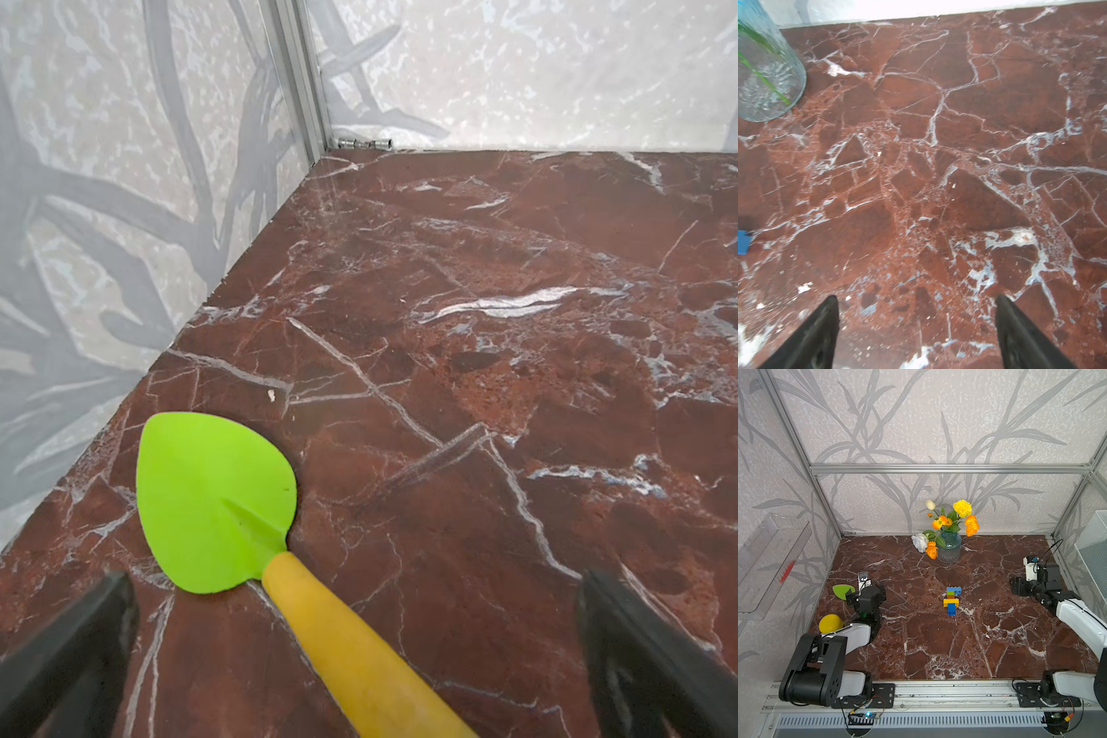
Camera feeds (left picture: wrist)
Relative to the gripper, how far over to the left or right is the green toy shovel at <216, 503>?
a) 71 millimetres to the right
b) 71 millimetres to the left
b

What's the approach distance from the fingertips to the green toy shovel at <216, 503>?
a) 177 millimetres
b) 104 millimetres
b

